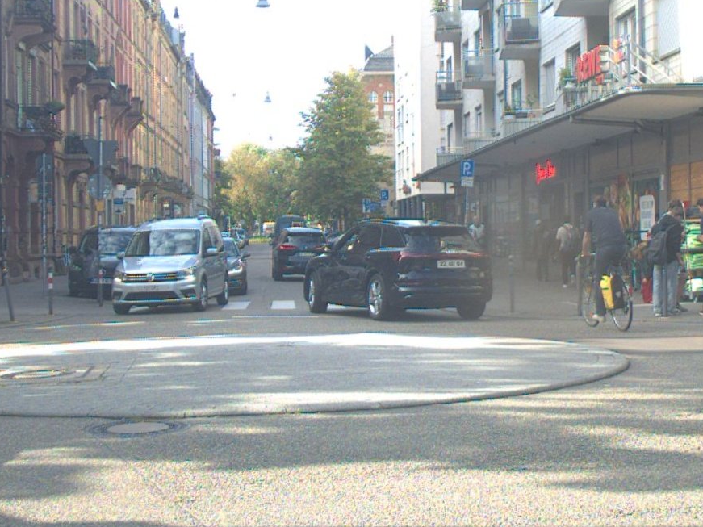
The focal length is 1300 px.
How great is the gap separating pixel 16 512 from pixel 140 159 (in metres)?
73.3

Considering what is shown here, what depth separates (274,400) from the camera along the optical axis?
10.7 metres

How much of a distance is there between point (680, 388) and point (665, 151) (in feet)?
53.6

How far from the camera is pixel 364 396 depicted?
425 inches

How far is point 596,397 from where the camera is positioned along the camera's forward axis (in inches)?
428

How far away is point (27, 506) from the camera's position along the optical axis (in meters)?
7.04

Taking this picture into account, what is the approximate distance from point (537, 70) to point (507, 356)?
89.6 feet

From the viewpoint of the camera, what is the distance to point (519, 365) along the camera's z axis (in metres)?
12.7

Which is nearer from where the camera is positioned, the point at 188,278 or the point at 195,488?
the point at 195,488

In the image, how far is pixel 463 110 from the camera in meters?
55.6

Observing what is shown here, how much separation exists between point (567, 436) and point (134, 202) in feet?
223

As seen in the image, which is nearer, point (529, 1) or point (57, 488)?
point (57, 488)

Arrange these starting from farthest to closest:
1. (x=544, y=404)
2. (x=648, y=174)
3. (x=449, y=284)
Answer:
(x=648, y=174) > (x=449, y=284) > (x=544, y=404)

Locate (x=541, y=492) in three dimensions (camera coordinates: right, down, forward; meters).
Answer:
(1.05, 1.20, 7.19)

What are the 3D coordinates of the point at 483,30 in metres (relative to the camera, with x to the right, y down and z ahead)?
(4.84, -8.16, 47.47)

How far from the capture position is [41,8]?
141 feet

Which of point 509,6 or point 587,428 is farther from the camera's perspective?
point 509,6

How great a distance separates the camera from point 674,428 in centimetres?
916

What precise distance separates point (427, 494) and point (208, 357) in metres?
6.54

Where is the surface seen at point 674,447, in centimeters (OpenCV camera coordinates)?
(210, 114, 845)

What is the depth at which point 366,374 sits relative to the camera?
1188cm

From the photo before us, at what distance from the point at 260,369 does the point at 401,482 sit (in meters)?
5.06

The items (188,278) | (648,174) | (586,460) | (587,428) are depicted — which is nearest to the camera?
(586,460)
